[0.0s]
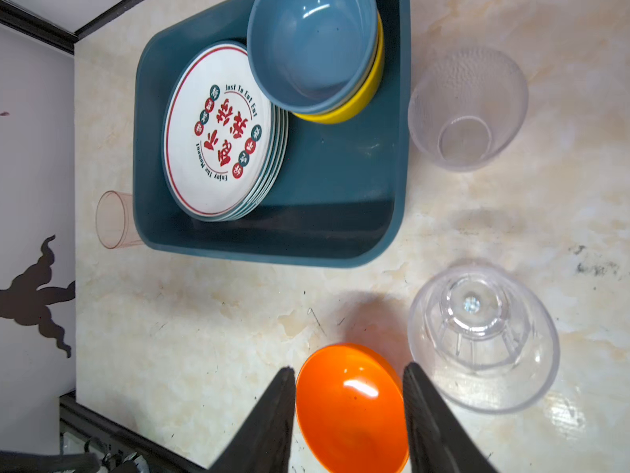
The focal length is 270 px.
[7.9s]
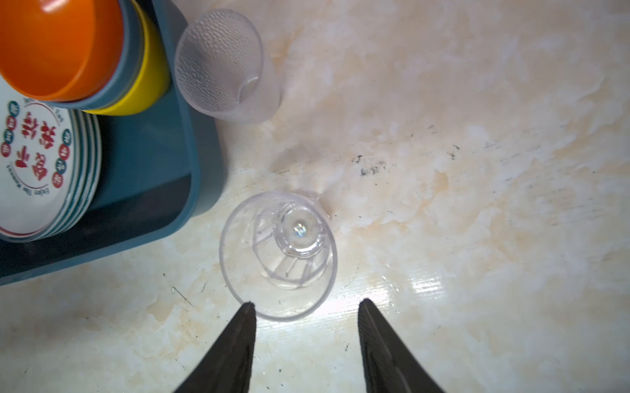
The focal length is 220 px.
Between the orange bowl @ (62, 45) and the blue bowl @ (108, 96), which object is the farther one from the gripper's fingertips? The orange bowl
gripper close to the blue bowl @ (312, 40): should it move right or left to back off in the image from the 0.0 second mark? Right
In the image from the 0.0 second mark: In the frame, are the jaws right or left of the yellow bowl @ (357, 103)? Left
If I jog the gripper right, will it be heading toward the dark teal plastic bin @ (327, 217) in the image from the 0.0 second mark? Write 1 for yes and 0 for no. 0
